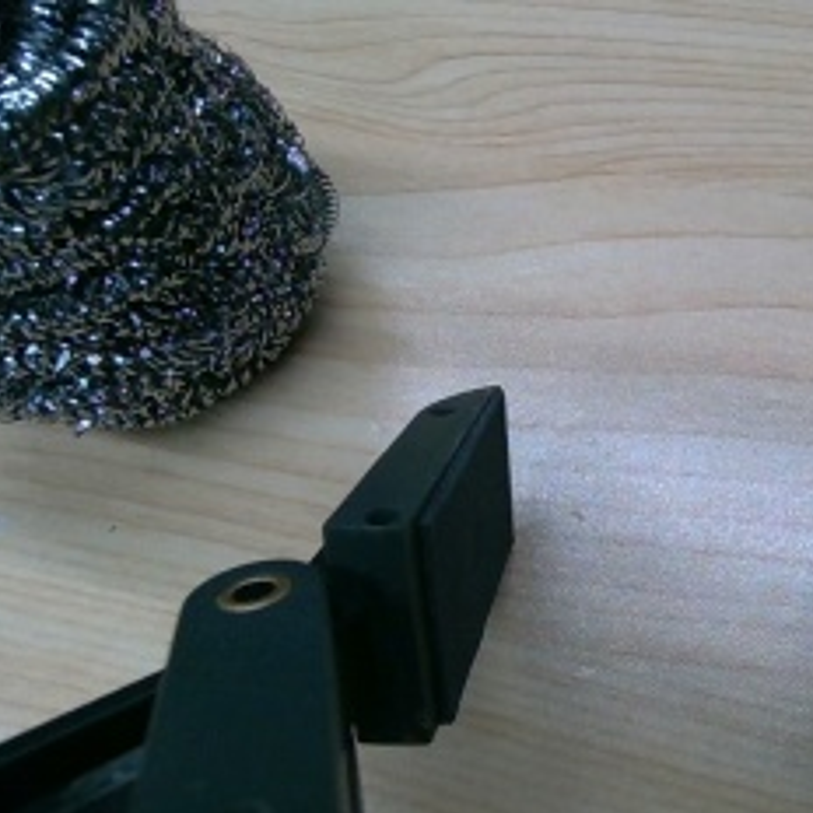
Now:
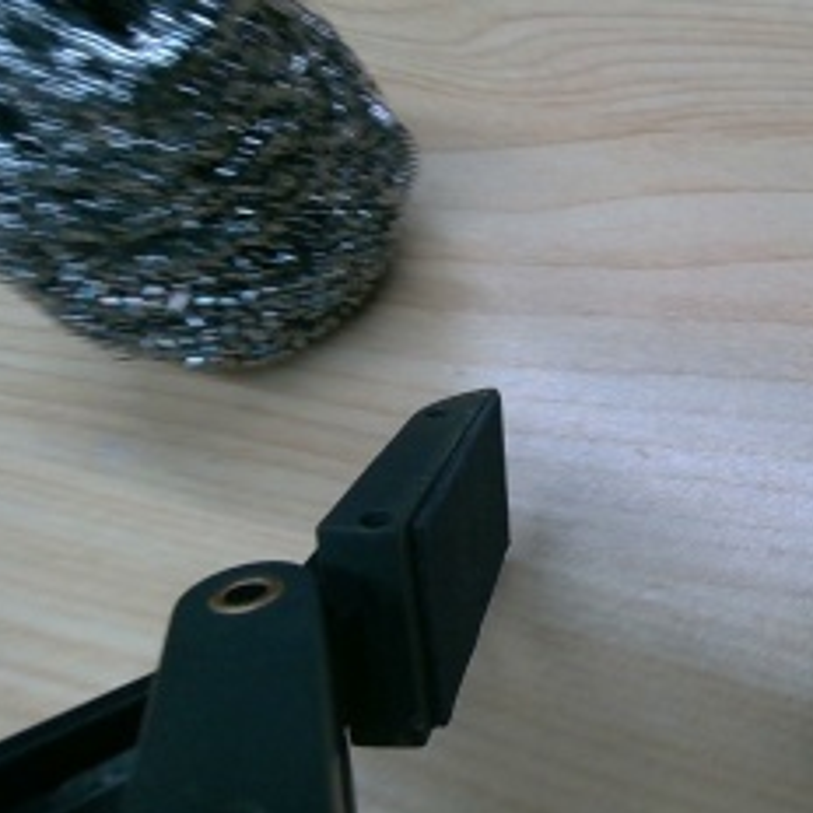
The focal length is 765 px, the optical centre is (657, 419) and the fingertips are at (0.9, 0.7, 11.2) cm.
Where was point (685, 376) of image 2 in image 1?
[624, 432]
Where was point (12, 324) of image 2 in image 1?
out of view
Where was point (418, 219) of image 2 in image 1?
[343, 265]
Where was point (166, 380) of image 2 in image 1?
[57, 441]
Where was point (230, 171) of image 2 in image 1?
[115, 222]
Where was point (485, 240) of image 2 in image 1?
[415, 287]
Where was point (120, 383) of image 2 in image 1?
[5, 445]
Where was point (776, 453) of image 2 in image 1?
[747, 486]
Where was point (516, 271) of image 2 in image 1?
[449, 320]
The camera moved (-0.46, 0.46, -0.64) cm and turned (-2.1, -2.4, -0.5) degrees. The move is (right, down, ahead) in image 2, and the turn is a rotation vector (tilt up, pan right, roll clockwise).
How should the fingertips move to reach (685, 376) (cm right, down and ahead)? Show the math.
In image 1: (624, 432)
Lens distortion: small
Corrected for the turn = (624, 432) rotated by (2.1, 2.4, 0.5) degrees = (656, 404)
Shift in x = 656 − 685 = -29 px
Pixels from centre = 656 − 657 = -1 px
Depth = (focal length × move right − pixels from centre × move ahead) / shift = (765 × (-0.46) − (-1) × (-0.64)) / (-29) = (-351.9 − 0.64) / (-29) = -352.54 / (-29) = 12.2 cm
Right of the camera = (x − centre x) × depth / focal length = (685 − 657) × 12.2 / 765 = 0.4 cm
Down from the camera = (y − centre y) × depth / focal length = (376 − 419) × 12.2 / 765 = -0.7 cm
Offset = (right, down, depth) − fingertips = (0.4, -0.7, 12.2) − (0.9, 0.7, 11.2) = (-0.5, -1.4, 1.0) cm
Between the fingers? maybe
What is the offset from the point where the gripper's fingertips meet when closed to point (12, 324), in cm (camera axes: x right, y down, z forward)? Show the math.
In image 1: out of view, so can't triangulate
Depth ≈ 13.1 cm
Right of the camera ≈ -11.2 cm
Down from the camera ≈ -1.7 cm
Offset = (right, down, depth) − fingertips = (-11.2, -1.7, 13.1) − (0.9, 0.7, 11.2) = (-12.1, -2.4, 1.9) cm
Between the fingers? no
